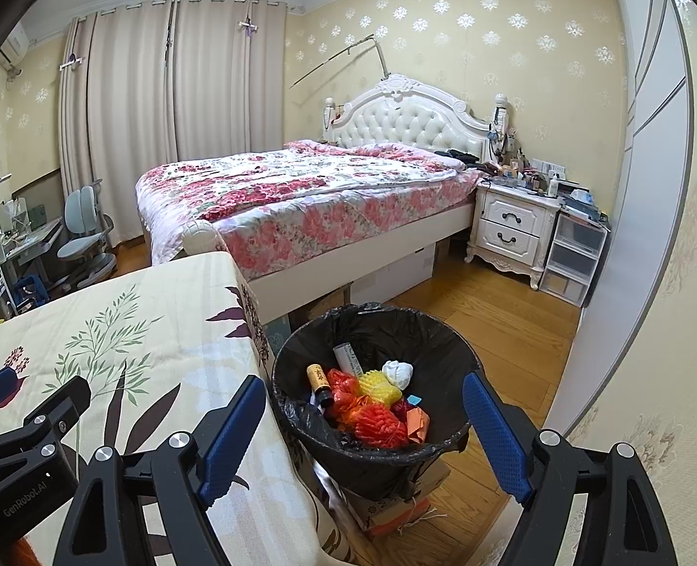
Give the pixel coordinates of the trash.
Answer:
(376,402)

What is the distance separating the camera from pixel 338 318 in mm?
453

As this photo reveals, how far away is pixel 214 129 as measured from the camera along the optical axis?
8.289 feet

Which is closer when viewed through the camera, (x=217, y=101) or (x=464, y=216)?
(x=464, y=216)

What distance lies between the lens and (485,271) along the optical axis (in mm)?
1769

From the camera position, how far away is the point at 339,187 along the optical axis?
101.6 centimetres

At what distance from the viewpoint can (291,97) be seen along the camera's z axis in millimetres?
2993

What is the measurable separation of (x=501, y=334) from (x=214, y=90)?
321.9 centimetres

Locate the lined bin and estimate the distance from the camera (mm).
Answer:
(436,448), 242 mm

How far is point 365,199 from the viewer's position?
104.8cm

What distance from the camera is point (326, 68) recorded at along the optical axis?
102.19 inches

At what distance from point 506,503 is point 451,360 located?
0.610 metres

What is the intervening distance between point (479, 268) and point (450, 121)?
1.142 m

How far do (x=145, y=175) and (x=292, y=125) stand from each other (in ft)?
6.730

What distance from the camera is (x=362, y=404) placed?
0.380 meters

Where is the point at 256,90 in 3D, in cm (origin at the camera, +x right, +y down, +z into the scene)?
(-101.7, -211.2, 263.0)

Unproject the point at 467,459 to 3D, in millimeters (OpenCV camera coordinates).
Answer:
(355, 529, 727)

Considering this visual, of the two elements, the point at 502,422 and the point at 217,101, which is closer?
the point at 502,422

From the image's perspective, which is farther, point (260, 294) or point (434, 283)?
point (434, 283)
